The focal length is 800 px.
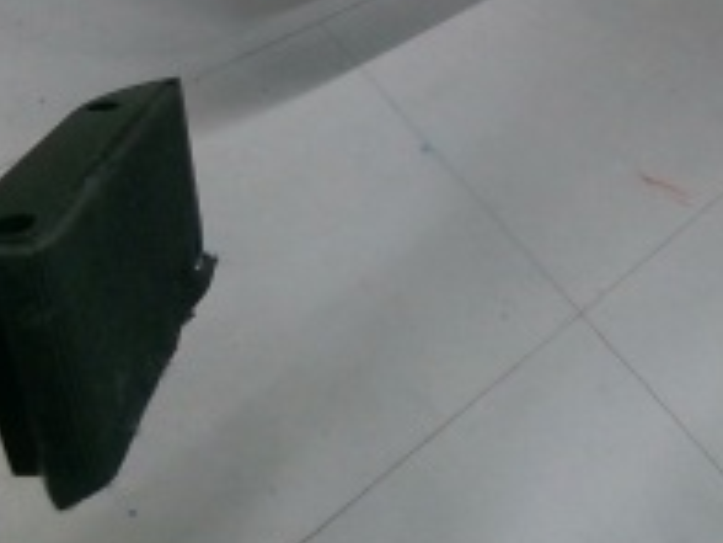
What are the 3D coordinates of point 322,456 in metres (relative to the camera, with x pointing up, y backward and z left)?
(-0.033, -0.147, 0.006)

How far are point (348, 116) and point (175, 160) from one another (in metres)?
0.09

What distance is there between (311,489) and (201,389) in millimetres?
27

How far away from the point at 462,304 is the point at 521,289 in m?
0.01

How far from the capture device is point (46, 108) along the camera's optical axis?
0.17 metres

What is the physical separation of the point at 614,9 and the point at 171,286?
0.16m

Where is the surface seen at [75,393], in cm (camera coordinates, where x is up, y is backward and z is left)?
(-1.1, -7.9, 2.6)

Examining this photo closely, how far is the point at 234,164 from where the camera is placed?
171 millimetres

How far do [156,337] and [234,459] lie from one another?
55mm

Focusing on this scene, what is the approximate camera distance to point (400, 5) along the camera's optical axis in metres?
0.20

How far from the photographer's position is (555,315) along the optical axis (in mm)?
165

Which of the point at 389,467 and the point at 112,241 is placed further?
the point at 389,467

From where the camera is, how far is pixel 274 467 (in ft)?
0.48

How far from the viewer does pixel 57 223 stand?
0.246 ft

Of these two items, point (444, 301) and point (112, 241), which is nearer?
point (112, 241)

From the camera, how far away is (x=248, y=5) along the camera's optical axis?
192mm

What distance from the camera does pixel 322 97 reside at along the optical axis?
0.597ft

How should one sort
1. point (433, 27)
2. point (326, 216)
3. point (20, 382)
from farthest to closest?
1. point (433, 27)
2. point (326, 216)
3. point (20, 382)

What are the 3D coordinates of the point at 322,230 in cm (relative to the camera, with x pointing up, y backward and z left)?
(0.9, -16.7, 0.8)

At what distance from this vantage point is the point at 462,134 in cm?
18.2

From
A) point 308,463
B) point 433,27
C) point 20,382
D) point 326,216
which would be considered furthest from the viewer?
point 433,27

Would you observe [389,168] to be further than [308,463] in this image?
Yes

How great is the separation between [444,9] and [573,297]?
8.3 cm
